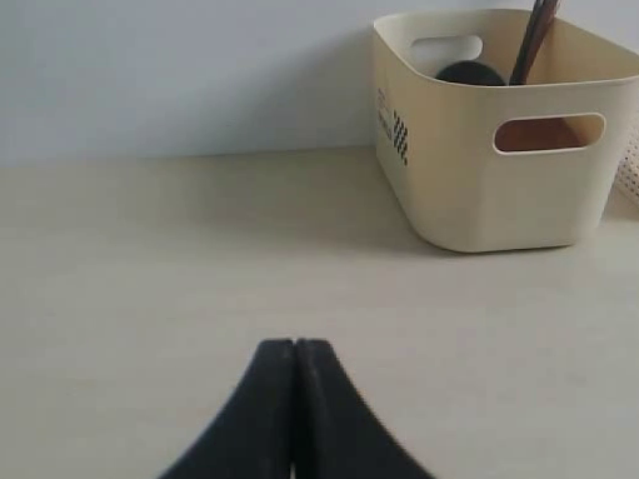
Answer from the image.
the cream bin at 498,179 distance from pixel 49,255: 367 mm.
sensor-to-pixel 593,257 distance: 504 mm.
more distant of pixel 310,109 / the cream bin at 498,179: Pixel 310,109.
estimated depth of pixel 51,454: 342 mm.
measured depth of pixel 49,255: 512 mm.
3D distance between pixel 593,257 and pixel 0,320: 454 mm.
